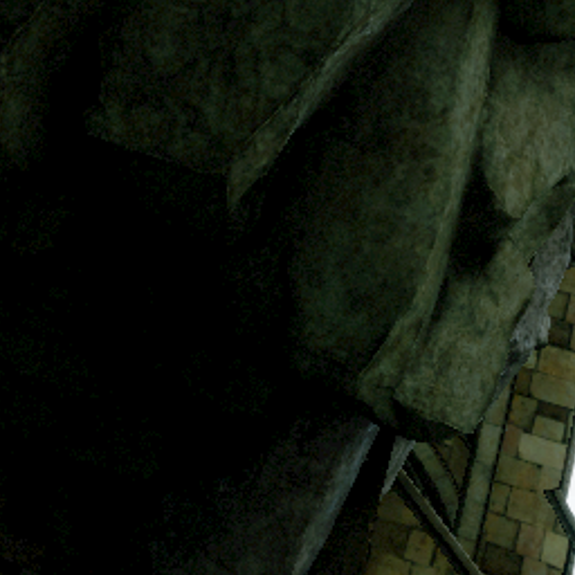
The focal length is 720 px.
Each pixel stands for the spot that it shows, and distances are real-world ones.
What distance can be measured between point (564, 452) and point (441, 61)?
1280 centimetres

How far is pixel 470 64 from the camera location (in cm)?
756

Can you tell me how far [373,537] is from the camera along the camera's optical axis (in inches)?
528

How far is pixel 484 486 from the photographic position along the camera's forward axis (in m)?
17.5

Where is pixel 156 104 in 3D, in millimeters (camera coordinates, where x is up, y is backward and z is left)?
(1620, -6111, 1160)

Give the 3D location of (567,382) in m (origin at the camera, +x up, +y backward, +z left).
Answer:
(-2.11, -17.84, -6.43)

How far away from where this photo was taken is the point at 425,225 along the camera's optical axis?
759 centimetres

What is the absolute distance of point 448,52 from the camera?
7.41m

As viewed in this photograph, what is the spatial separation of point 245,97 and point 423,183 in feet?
7.49

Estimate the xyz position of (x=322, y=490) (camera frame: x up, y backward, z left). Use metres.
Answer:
(-2.29, -8.67, -0.36)

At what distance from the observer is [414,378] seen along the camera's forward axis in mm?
8165

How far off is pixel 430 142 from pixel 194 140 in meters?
2.58

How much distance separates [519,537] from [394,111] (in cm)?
1318

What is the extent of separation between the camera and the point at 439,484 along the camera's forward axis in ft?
57.8

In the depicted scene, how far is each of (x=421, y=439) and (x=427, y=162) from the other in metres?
3.46

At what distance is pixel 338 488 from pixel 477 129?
4473 millimetres

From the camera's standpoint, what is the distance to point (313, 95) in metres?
6.38

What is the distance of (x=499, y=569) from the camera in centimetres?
1742
